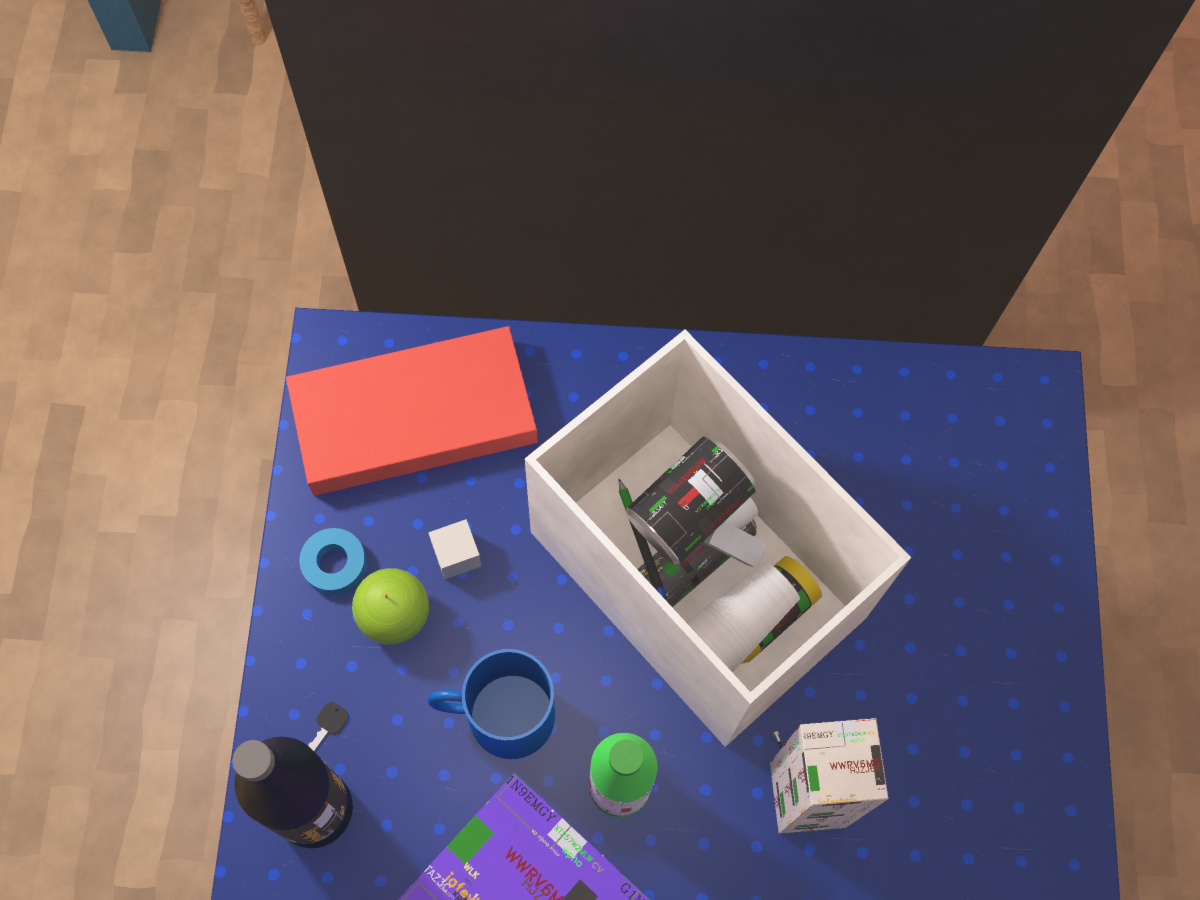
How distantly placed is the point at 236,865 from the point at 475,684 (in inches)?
11.37

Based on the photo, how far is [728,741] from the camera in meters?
1.439

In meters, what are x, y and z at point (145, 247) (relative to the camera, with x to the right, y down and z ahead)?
(-0.758, -0.338, 2.440)

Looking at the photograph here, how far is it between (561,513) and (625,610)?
4.99 inches

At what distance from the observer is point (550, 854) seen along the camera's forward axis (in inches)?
54.02

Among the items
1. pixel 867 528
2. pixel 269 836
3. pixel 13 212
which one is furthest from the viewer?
pixel 13 212

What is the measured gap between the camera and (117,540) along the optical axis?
7.403ft

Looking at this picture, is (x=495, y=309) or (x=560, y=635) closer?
(x=560, y=635)

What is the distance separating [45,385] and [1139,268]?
1812 mm

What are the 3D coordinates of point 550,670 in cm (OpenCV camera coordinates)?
(-5.1, 22.5, 149.2)

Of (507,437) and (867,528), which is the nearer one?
(867,528)

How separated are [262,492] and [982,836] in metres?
1.280

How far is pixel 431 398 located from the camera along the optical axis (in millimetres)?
1556

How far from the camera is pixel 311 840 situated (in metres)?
1.371

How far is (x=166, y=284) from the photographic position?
2.416 m

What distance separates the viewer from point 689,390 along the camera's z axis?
146.9 cm

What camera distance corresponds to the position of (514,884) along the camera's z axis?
136.2cm
